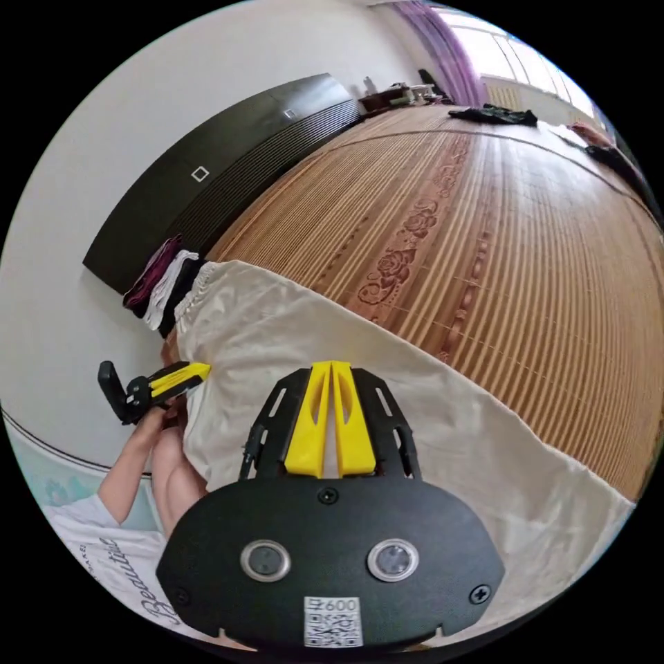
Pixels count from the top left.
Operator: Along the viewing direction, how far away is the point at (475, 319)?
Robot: 14.3 centimeters from the camera.
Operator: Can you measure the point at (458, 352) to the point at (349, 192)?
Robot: The distance is about 35.3 centimeters.
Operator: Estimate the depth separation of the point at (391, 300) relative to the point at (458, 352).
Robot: 4.7 centimeters behind.
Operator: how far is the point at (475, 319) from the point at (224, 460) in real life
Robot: About 29.9 centimeters, straight-line.
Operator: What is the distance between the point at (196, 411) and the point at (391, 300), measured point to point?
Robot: Somewhere around 31.0 centimeters.
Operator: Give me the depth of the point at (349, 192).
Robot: The depth is 31.7 centimeters.
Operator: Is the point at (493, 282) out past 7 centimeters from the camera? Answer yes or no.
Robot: Yes
